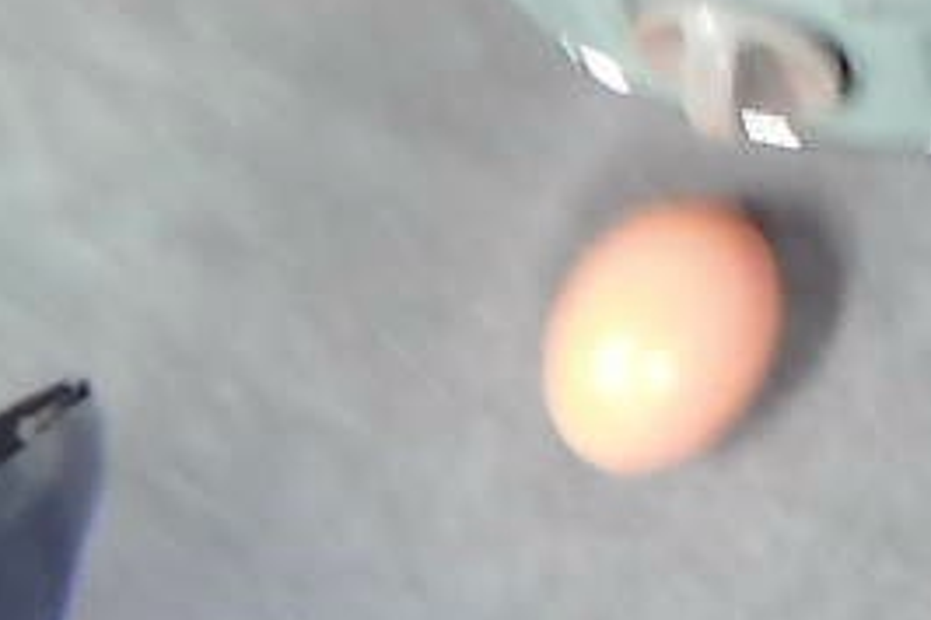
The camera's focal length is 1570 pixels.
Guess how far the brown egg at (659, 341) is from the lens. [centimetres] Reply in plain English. In this image, the depth of the brown egg at (659, 341) is roughly 30.9 centimeters.
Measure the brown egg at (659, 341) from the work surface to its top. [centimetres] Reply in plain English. In this pose, the height of the brown egg at (659, 341) is 3.5 centimeters.
